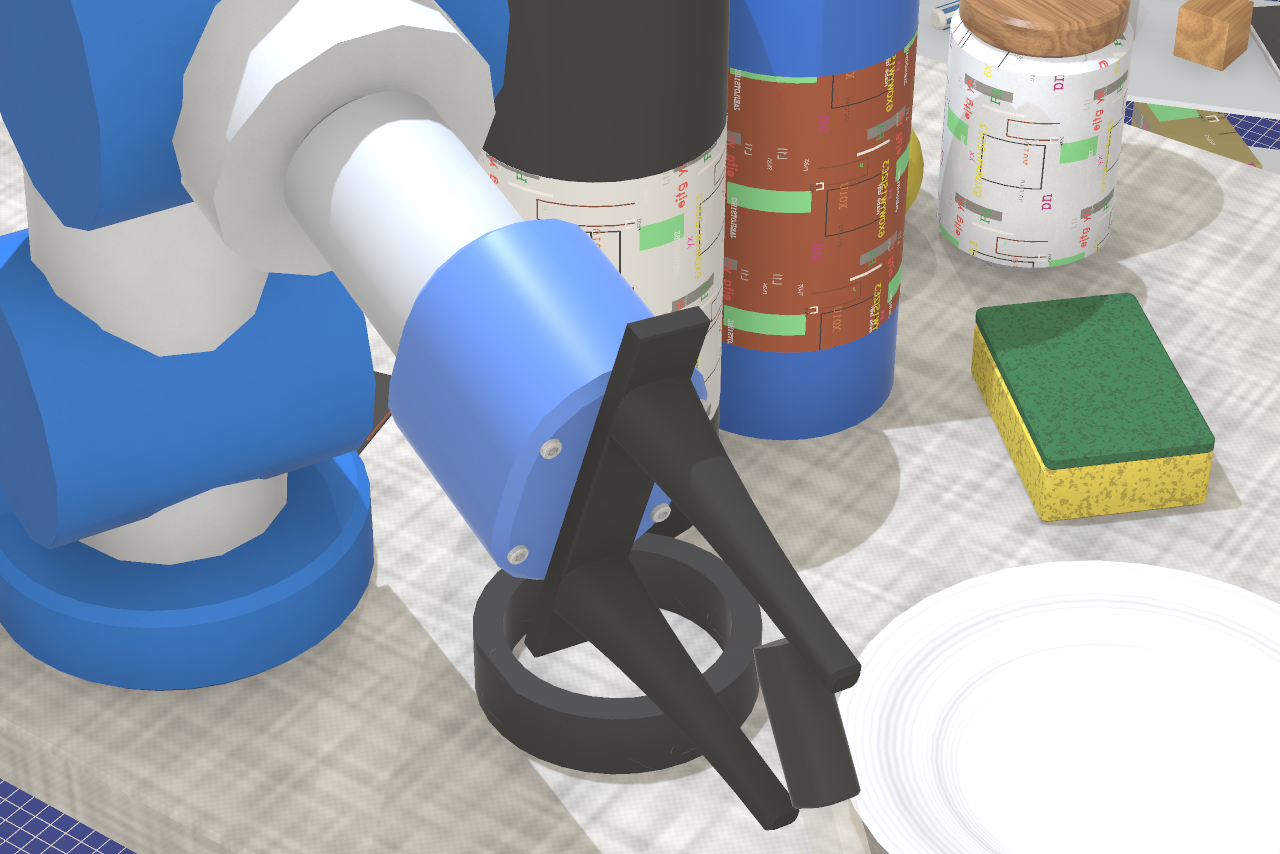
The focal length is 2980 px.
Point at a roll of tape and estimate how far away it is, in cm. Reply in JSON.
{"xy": [615, 721], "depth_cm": 95.0}
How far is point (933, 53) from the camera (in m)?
2.666
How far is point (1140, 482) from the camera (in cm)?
106.4
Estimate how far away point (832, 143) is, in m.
1.033
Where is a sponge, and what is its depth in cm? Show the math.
Pixel: (1091, 407)
Endpoints: (992, 417), (1190, 394)
Apparent size = sqrt((1190 - 992)^2 + (417 - 394)^2) = 199 px
Actual size: about 7.4 cm
Distance = focal length * actual size / apparent size = 2980 * 7.4 / 199 = 110.8 cm
